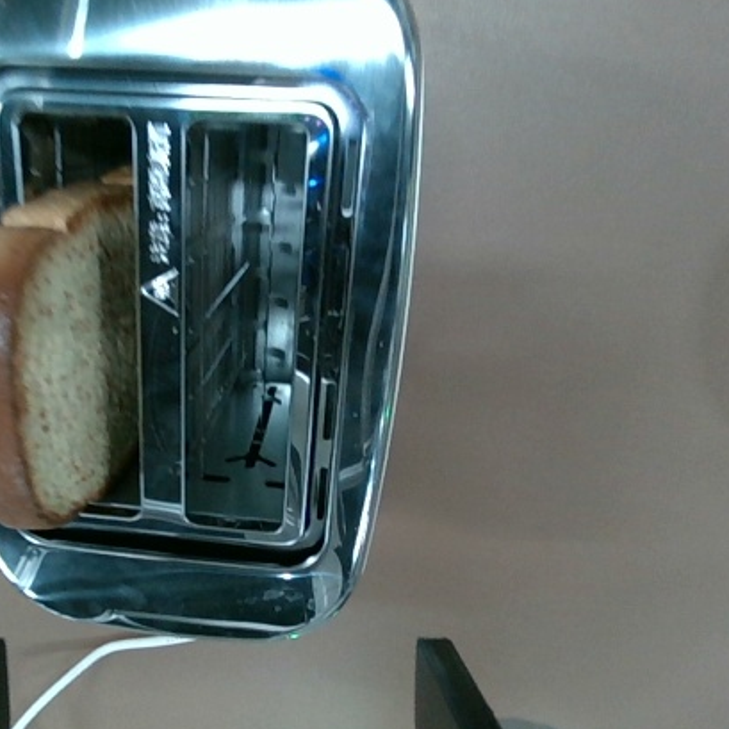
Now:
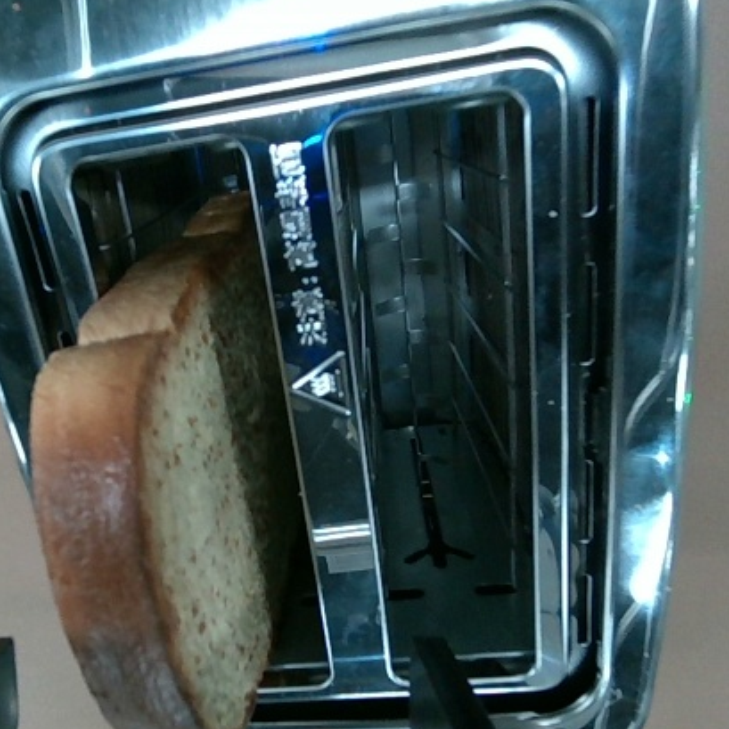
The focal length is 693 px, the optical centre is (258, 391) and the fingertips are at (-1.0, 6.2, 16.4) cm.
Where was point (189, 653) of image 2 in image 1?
[31, 437]
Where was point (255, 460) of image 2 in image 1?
[120, 352]
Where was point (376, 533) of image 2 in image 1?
[186, 408]
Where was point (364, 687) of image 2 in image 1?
[164, 524]
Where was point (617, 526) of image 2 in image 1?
[342, 428]
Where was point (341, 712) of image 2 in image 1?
[144, 542]
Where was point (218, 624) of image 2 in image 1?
[59, 437]
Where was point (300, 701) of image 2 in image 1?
[116, 529]
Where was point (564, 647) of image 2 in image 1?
[302, 517]
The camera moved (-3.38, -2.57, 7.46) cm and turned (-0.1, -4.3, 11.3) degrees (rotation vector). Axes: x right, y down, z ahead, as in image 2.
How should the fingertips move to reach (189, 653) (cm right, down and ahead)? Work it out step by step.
Same point in image 1: (31, 437)
Lens distortion: small
Corrected for the turn = (31, 437) rotated by (0.1, 4.3, -11.3) degrees = (100, 472)
Parallax in y = 472 - 653 = -181 px
Pixels from centre = 472 - 391 = 81 px
Depth = (focal length * move down - pixels from centre * move ahead) / parallax = (693 * (-2.57) - 81 * 7.46) / (-181) = (-1781.01 - 604.26) / (-181) = -2385.27 / (-181) = 13.2 cm
Right of the camera = (x - centre x) * depth / focal length = (189 - 258) * 13.2 / 693 = -1.3 cm
Down from the camera = (y - centre y) * depth / focal length = (653 - 391) * 13.2 / 693 = 5.0 cm
Offset = (right, down, depth) - fingertips = (-1.3, 5.0, 13.2) - (-1.0, 6.2, 16.4) = (-0.3, -1.2, -3.2) cm
Is that point where the fingertips would close? maybe
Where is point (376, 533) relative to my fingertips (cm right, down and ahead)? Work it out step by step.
Same point in image 1: (186, 408)
Lens distortion: small
Corrected for the turn = (186, 408) rotated by (0.1, 4.3, -11.3) degrees = (243, 415)
Parallax in x = 243 - 376 = -133 px
Pixels from centre = 243 - 258 = -15 px
Depth = (focal length * move right - pixels from centre * move ahead) / parallax = (693 * (-3.38) - (-15) * 7.46) / (-133) = (-2342.34 - (-111.9)) / (-133) = -2230.44 / (-133) = 16.8 cm
Right of the camera = (x - centre x) * depth / focal length = (376 - 258) * 16.8 / 693 = 2.9 cm
Down from the camera = (y - centre y) * depth / focal length = (533 - 391) * 16.8 / 693 = 3.4 cm
Offset = (right, down, depth) - fingertips = (2.9, 3.4, 16.8) - (-1.0, 6.2, 16.4) = (3.9, -2.8, 0.4) cm
Is that point where the fingertips would close? no
